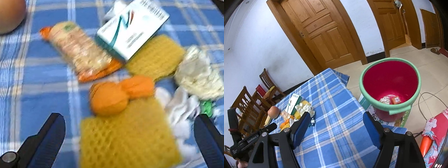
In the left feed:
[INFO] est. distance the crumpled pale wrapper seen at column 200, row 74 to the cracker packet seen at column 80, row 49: 14 cm
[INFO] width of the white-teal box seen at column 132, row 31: 5 cm
